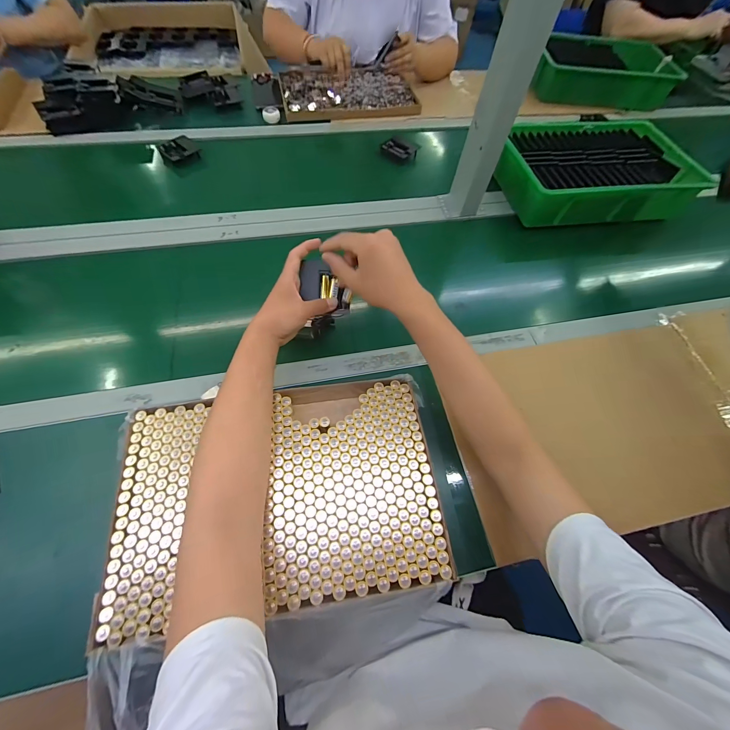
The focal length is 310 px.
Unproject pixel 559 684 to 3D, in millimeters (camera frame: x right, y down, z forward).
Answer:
(146, 241, 236)

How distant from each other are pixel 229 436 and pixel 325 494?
135mm

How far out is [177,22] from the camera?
1.211m

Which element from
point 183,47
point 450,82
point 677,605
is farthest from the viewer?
point 183,47

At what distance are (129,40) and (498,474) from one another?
1.813 metres

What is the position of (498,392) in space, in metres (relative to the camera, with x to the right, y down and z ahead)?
(0.167, 0.035, 0.394)

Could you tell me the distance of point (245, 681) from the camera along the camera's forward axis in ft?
0.704

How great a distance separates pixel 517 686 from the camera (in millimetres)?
254

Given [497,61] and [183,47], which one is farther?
[183,47]

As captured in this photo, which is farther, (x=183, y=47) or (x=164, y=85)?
(x=183, y=47)

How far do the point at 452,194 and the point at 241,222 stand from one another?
47.0cm

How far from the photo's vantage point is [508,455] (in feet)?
1.289

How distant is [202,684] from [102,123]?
1.172 m

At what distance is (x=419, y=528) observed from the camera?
0.372m

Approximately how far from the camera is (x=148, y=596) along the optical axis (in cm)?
32.7

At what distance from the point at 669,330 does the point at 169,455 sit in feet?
2.835

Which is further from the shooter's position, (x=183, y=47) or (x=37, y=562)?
(x=183, y=47)

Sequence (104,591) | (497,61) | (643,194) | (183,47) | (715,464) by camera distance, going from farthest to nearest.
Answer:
(183,47)
(643,194)
(715,464)
(497,61)
(104,591)

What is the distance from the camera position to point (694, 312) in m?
0.570

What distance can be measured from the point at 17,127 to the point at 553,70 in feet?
4.808

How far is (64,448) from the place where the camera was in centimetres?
48.5

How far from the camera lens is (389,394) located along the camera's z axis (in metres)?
0.448

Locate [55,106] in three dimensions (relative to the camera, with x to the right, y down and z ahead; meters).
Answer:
(-0.750, -0.625, 0.762)
